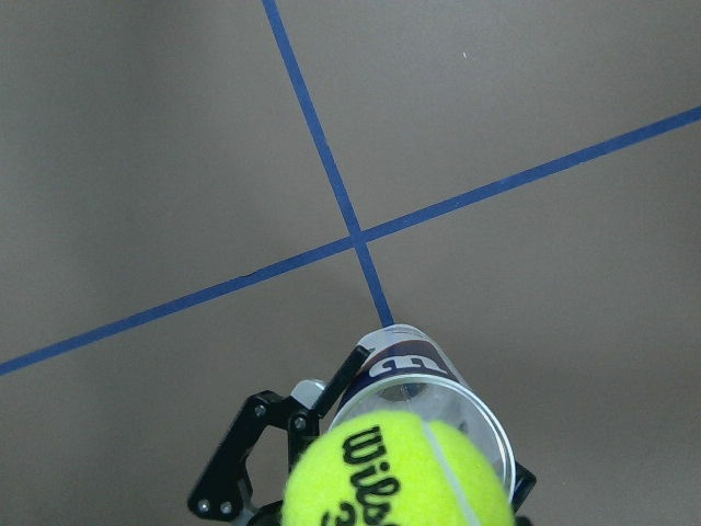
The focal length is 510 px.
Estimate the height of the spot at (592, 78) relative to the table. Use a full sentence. The spot at (592, 78) is 0.0 cm above the table.
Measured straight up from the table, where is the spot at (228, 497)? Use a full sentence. Relative to the table, the height of the spot at (228, 497) is 20.0 cm.
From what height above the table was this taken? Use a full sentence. The camera is 41.3 cm above the table.
